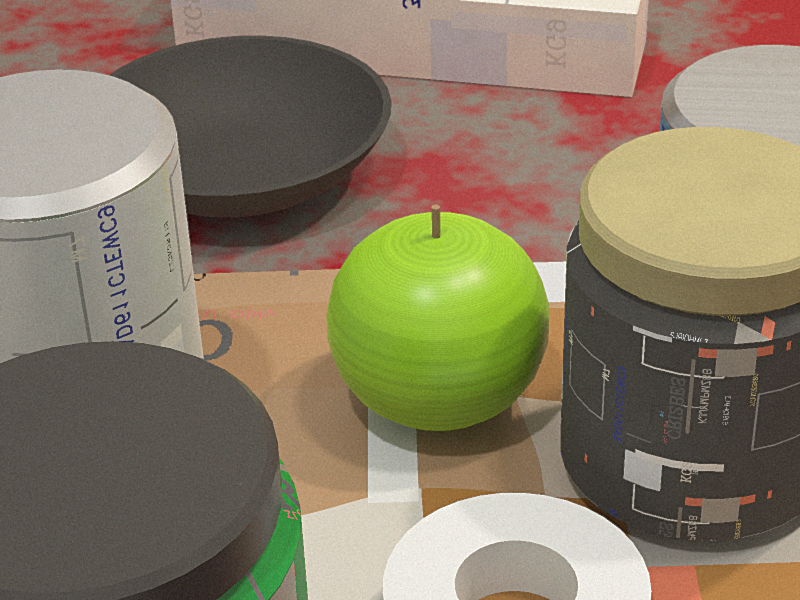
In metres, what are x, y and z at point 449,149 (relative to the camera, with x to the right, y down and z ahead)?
(0.019, -0.057, 0.670)

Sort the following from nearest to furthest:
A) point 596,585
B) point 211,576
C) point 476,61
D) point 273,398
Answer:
point 211,576, point 596,585, point 273,398, point 476,61

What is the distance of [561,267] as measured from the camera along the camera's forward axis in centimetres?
60.5

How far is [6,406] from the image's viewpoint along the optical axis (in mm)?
364

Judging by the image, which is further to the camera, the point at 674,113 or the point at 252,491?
the point at 674,113

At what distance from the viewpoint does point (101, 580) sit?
323 mm

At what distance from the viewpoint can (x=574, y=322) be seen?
479 millimetres

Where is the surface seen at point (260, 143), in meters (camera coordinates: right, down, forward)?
(-0.053, -0.059, 0.669)

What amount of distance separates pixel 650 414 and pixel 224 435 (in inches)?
5.97

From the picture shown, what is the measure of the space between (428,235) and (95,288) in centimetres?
10.2

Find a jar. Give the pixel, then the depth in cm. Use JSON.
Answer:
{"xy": [686, 334], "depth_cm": 45.0}

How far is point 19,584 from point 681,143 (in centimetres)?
24.0

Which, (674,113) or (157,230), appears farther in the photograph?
(674,113)

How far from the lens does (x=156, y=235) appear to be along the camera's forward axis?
471mm

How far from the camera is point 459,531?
47.5 centimetres

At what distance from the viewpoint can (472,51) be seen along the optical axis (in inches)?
27.56

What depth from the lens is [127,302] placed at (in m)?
0.47
